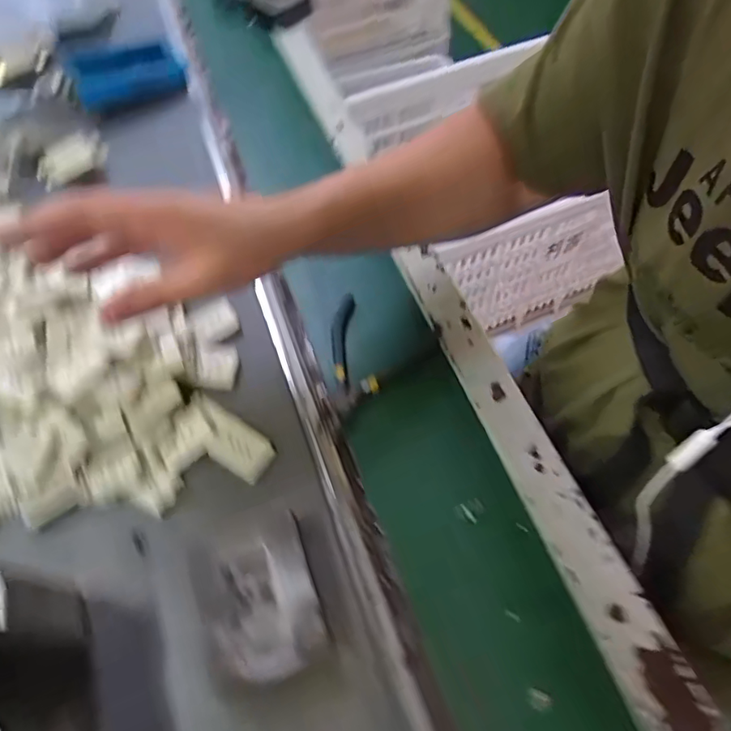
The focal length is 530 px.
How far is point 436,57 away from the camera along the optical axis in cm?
149.1

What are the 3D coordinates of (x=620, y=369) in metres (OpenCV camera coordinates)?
(0.180, 0.003, 0.373)

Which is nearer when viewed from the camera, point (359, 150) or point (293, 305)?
point (293, 305)

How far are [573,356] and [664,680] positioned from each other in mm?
222

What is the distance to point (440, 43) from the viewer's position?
4.833 feet

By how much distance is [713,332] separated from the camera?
0.289 m

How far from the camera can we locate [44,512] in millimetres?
336

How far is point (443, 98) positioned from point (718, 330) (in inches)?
30.79

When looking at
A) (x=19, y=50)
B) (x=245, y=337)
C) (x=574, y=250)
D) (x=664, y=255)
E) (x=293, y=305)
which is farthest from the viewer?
(x=574, y=250)

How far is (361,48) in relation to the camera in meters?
1.363

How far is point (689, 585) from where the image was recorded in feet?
1.156

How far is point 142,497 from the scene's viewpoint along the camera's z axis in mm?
346

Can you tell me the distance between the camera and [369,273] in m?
0.472

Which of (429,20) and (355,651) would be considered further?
(429,20)

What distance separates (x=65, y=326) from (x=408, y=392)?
0.259 meters

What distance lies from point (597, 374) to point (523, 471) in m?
0.090

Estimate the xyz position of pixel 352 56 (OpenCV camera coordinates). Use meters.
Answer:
(-0.032, -0.799, 1.364)

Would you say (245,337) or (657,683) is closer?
(657,683)

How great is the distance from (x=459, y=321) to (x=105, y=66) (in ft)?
1.554

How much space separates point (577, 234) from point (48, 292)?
2.297ft

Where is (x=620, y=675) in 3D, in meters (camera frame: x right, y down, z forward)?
(0.150, 0.183, 0.311)

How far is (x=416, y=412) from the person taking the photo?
16.96 inches

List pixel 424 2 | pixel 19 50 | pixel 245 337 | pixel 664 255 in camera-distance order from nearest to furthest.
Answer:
pixel 664 255 → pixel 245 337 → pixel 19 50 → pixel 424 2
